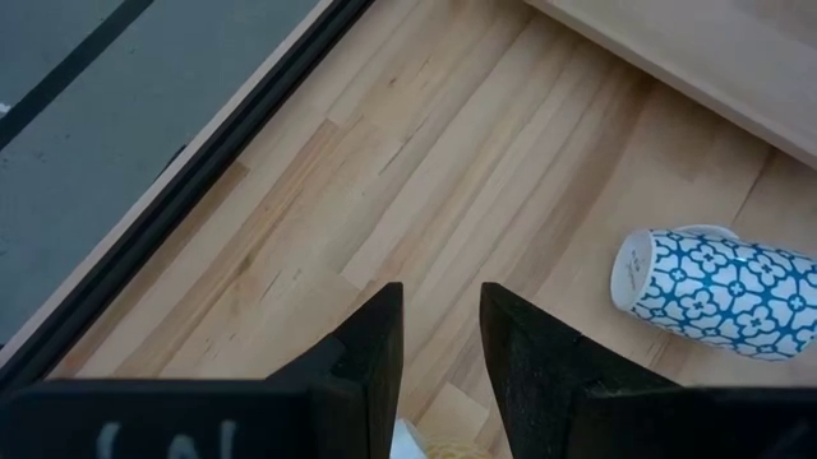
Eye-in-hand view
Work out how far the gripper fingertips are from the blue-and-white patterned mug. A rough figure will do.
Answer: About 255 millimetres.
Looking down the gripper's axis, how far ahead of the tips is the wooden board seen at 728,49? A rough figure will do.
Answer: About 284 millimetres.
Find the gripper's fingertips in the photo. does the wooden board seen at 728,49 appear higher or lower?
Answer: Higher.
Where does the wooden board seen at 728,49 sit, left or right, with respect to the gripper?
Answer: Right.
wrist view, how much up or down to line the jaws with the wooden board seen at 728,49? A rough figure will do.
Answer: Up by 84 millimetres.
